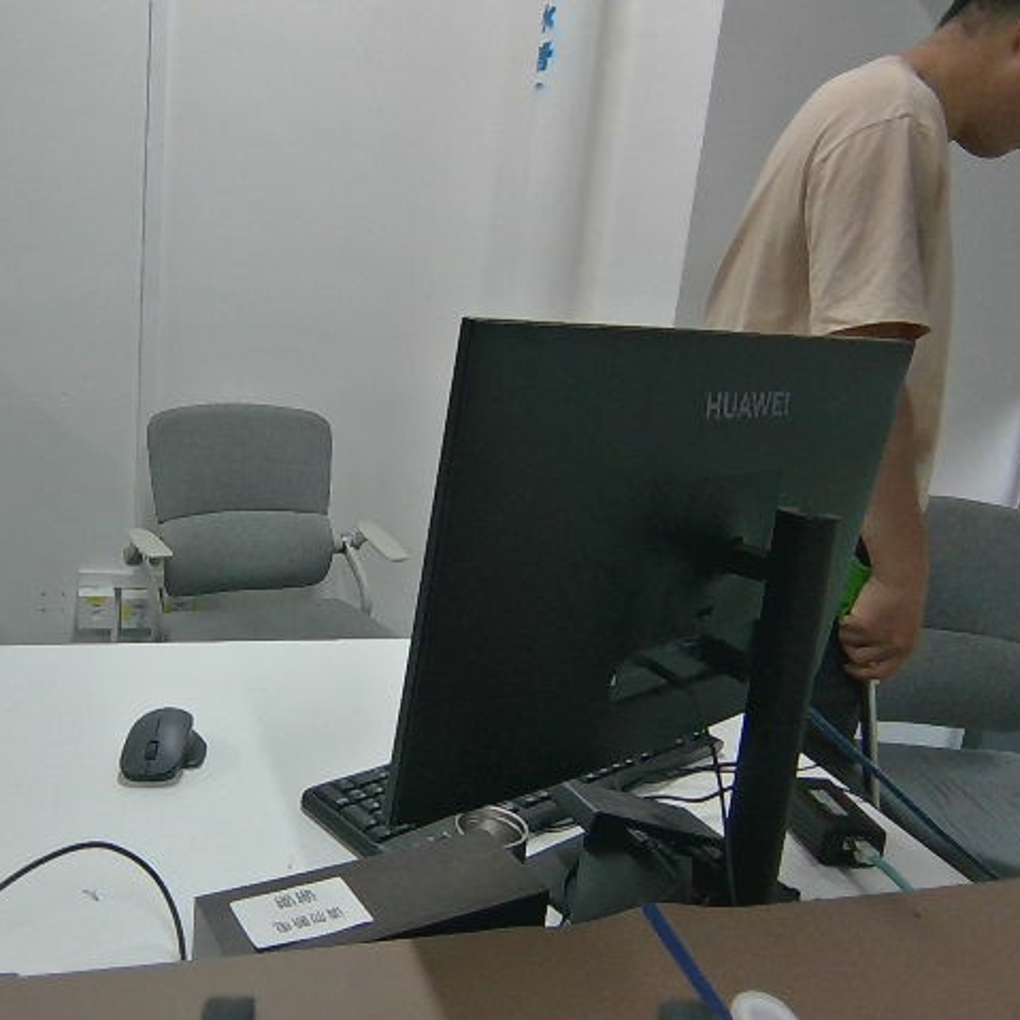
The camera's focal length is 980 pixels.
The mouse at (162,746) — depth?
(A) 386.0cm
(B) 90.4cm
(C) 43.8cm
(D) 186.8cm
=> (B)
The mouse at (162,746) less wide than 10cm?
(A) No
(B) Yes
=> (B)
